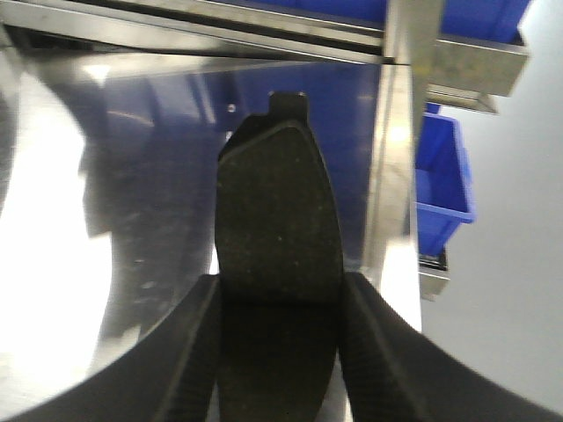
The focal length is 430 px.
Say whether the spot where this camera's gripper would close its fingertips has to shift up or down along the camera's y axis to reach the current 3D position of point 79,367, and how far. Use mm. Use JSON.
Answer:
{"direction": "down", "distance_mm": 92}

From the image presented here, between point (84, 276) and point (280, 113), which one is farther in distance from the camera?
point (84, 276)

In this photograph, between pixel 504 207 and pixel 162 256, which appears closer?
pixel 162 256

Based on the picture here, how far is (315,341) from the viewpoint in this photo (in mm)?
118

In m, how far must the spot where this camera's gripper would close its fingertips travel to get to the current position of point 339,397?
0.201

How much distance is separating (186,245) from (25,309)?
0.432 ft

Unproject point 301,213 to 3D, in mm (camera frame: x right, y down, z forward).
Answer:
(5, 4, 113)

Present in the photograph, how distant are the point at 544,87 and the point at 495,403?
200.3 cm

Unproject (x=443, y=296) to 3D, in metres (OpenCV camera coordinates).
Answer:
(0.447, 0.275, 1.201)

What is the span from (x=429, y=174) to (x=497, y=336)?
1.475 ft

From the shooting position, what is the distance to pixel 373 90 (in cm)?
52.8

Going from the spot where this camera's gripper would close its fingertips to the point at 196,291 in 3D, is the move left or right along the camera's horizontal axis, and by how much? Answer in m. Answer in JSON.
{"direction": "left", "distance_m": 0.020}

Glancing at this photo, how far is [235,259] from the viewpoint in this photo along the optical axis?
4.54 inches

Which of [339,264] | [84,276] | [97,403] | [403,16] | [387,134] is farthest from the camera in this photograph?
[403,16]

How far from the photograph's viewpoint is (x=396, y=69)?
1.820 feet

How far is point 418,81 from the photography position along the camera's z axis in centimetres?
58.5

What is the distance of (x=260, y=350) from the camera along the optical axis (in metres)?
0.119

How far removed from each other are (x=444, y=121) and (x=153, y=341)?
110.1 centimetres

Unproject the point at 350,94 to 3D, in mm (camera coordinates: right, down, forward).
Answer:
(84, -124, 527)

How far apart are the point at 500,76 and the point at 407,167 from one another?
28.5 centimetres

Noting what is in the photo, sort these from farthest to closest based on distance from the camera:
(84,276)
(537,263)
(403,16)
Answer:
(537,263), (403,16), (84,276)

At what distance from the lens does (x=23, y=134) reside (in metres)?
0.505

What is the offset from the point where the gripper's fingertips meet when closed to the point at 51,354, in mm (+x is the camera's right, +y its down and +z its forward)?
(-167, 85, 198)

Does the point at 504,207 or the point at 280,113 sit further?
the point at 504,207

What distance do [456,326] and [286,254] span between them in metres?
1.174

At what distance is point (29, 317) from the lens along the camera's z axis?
34.0 cm

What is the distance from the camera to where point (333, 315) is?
0.387ft
